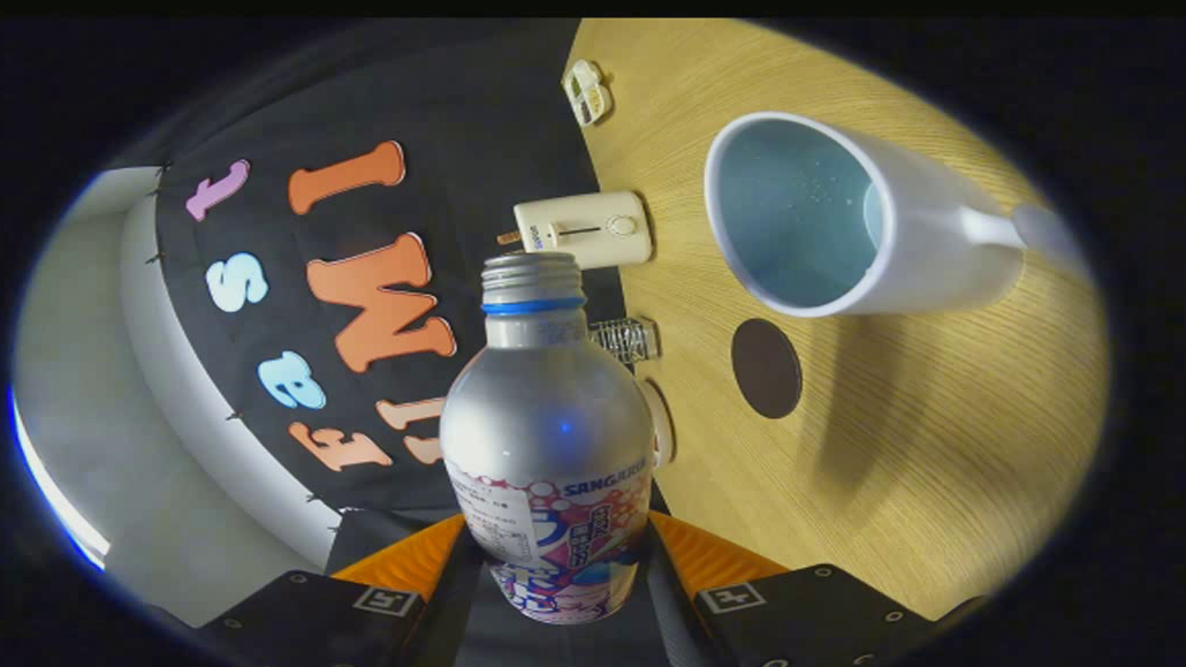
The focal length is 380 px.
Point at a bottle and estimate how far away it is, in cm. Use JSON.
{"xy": [546, 418], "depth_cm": 8.8}
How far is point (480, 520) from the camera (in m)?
0.103
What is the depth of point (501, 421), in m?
0.089
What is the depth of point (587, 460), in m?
0.089
